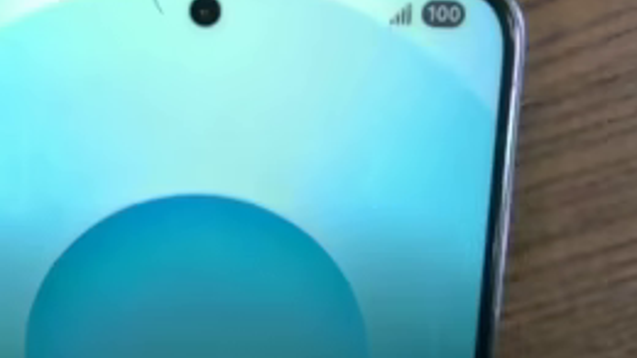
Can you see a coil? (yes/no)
no
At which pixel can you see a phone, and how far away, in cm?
column 204, row 344, 9.4 centimeters
